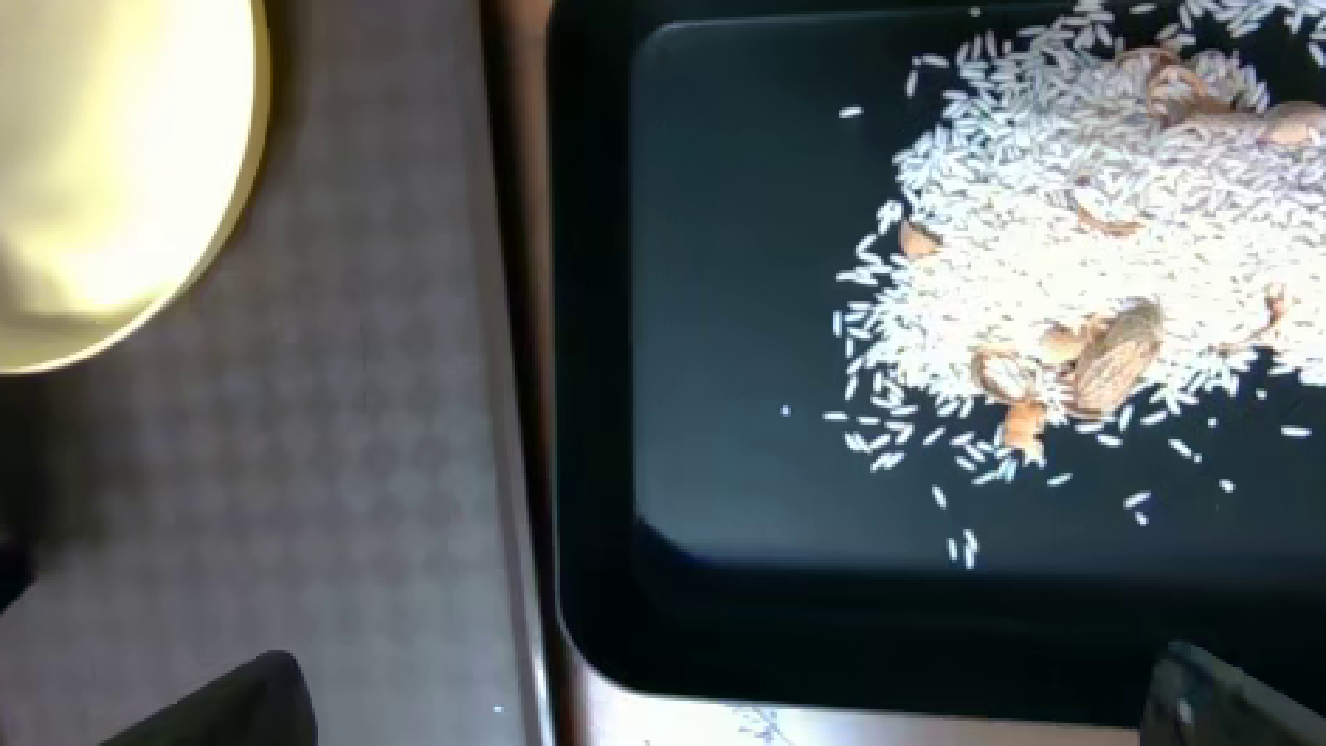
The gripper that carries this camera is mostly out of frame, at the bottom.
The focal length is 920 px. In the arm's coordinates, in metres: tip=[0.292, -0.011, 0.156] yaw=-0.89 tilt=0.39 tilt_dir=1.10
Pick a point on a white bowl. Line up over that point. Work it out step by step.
White bowl: pixel (46, 38)
Going straight down, the gripper lands at: (808, 477)
Gap right in the image ~ -0.237 m
Gap up in the image ~ 0.130 m
Image right, in the arm's axes = (cos(yaw), sin(yaw)) = (cos(-0.89), sin(-0.89)) = (0.629, -0.777)
Image up, in the arm's axes = (-sin(yaw), cos(yaw)) = (0.777, 0.629)
Move = gap right * image right + gap up * image up = -0.237 * (0.629, -0.777) + 0.130 * (0.777, 0.629) = (-0.048, 0.266) m
Target = tip + move = (0.292, -0.011) + (-0.048, 0.266) = (0.244, 0.255) m
Distance to move = sqrt((-0.048)**2 + 0.266**2) = 0.270 m
Lined up before moving (within 0.02 m)? 0.270 >= 0.02, so no
